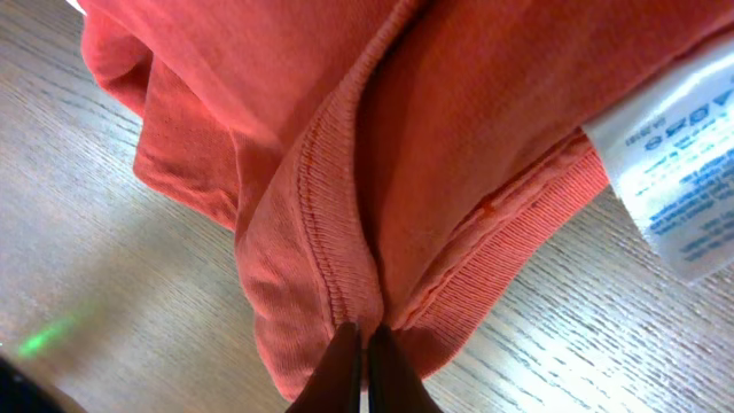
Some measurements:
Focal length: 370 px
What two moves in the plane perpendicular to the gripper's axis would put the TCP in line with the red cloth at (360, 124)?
Go 0.001 m left and 0.050 m up.
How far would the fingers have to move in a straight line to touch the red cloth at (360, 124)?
About 0.056 m straight-line.
